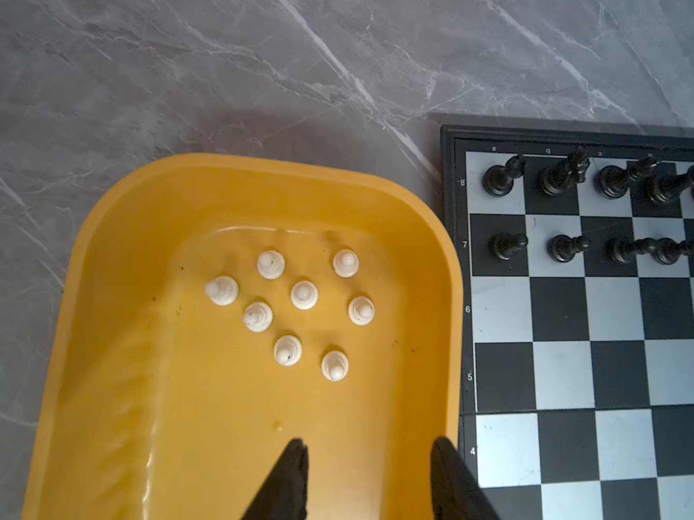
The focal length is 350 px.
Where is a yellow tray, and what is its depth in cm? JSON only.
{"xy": [175, 409], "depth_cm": 19.4}
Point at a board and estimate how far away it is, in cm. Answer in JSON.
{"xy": [672, 415], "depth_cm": 20.8}
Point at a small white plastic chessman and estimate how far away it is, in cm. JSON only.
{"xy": [269, 261], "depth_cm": 20.3}
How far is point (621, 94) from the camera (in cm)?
25.6
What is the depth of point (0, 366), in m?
0.192
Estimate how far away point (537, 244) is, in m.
0.212
